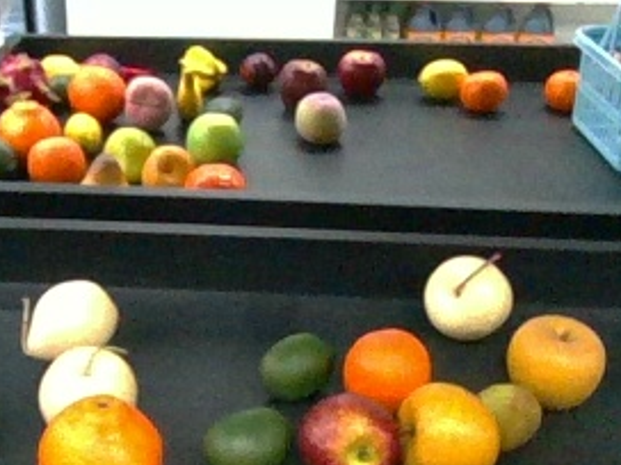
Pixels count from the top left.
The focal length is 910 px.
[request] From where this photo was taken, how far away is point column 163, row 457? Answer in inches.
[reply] 30.4 inches
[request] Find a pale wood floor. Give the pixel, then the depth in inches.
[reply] not in the image
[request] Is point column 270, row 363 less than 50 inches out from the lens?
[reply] yes
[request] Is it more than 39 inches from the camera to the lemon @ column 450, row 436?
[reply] no
